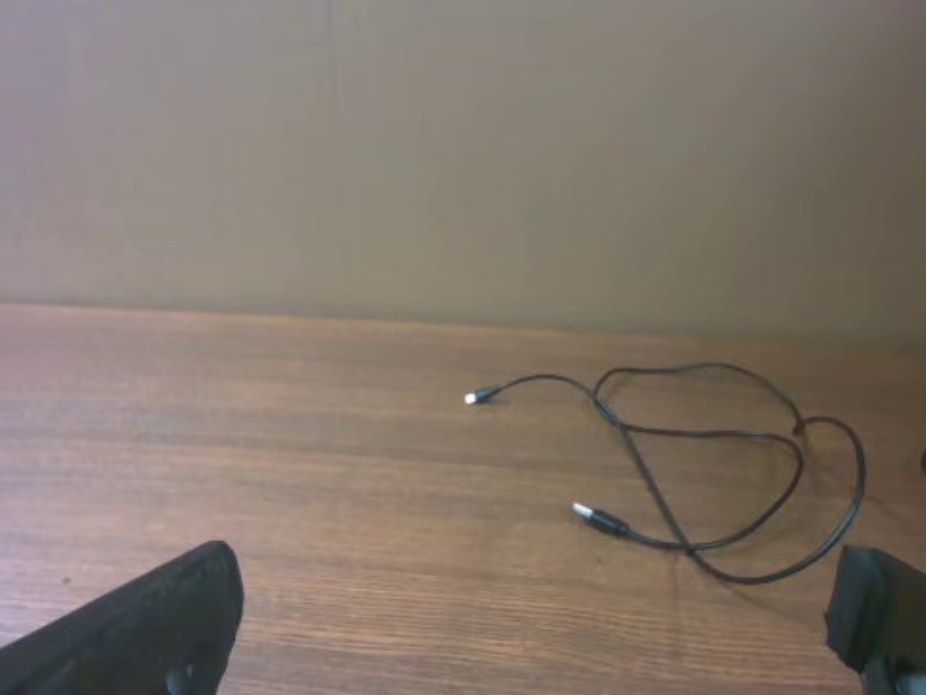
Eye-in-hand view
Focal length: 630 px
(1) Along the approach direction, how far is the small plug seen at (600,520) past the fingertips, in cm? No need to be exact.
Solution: 23 centimeters.
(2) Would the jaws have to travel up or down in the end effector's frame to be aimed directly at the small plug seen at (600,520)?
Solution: Go down.
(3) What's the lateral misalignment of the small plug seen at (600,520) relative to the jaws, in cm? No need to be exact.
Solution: 3 centimeters to the right, more or less.
